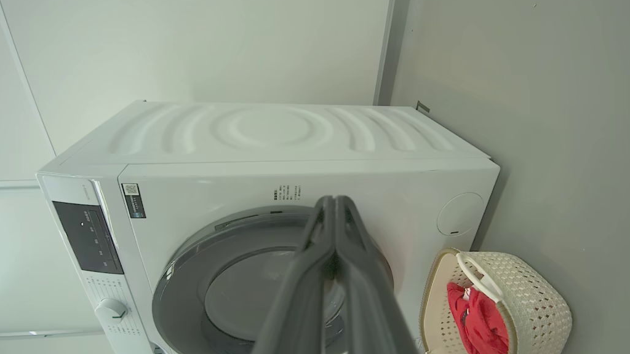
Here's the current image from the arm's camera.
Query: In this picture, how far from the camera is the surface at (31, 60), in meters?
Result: 0.951 m.
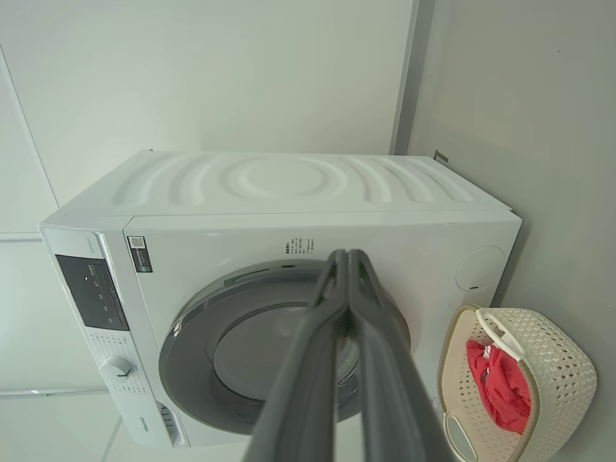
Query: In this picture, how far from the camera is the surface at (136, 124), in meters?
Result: 1.070 m.
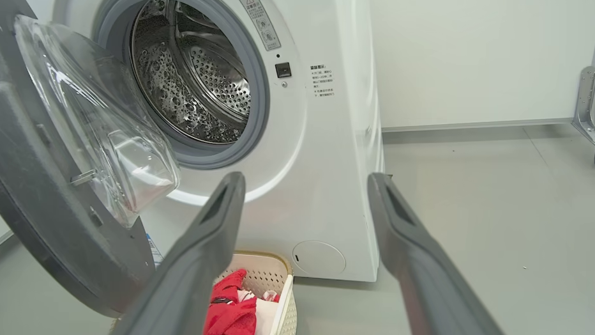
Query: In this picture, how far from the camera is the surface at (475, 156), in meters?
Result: 1.016 m.
